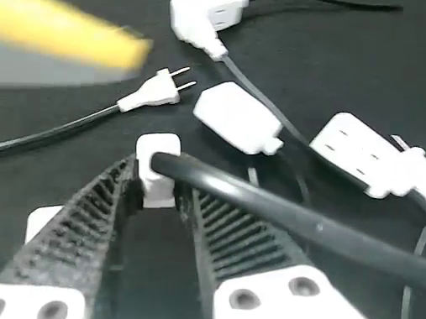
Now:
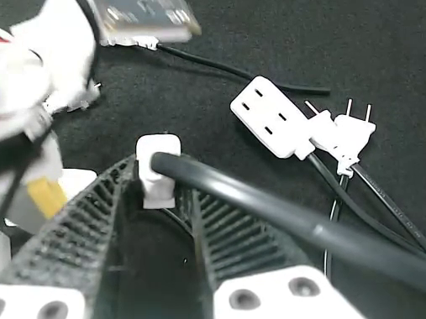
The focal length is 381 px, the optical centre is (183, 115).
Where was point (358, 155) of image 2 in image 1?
out of view
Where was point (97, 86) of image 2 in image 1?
[191, 84]
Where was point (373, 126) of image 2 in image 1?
out of view
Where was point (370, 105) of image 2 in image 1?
out of view
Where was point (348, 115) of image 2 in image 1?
out of view
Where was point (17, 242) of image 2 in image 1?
hidden
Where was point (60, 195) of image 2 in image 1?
hidden
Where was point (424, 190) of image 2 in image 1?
out of view
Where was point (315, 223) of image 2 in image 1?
on the gripper
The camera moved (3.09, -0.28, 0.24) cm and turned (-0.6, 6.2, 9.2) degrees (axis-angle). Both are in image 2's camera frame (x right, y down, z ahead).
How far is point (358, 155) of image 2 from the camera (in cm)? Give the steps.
In image 1: out of view, so can't triangulate
Depth by eye ≈ 24.7 cm
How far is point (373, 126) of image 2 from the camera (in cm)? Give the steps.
In image 1: out of view, so can't triangulate
Depth by eye ≈ 24.6 cm
